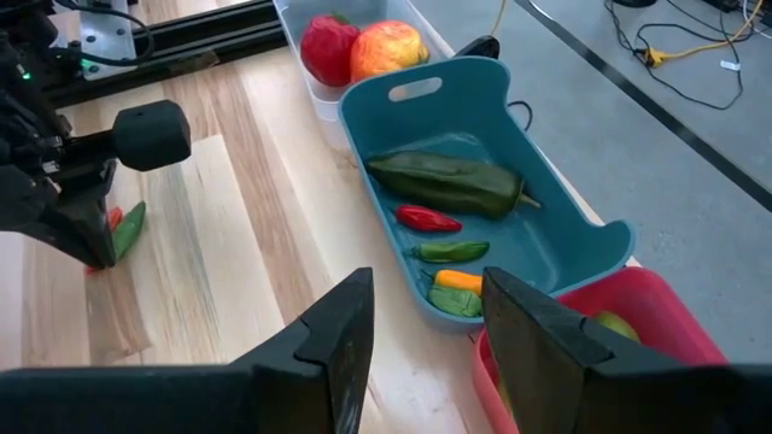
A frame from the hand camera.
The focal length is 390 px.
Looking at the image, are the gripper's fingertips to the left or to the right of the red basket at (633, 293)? left
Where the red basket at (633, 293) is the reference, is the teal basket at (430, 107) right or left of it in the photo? left
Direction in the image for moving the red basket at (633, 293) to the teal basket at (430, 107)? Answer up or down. up
